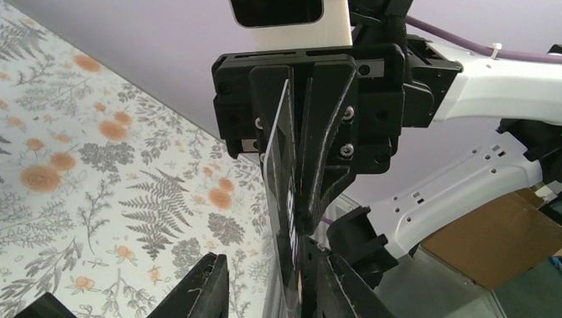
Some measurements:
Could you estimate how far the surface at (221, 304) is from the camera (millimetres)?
Around 93 mm.

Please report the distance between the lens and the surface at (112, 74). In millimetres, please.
Around 647 mm.

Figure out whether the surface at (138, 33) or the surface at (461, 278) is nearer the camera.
The surface at (138, 33).

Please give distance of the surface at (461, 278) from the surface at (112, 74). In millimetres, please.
Around 900 mm.

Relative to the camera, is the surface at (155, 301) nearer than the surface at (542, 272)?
Yes.

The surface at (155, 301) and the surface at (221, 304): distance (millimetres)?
Around 347 mm.

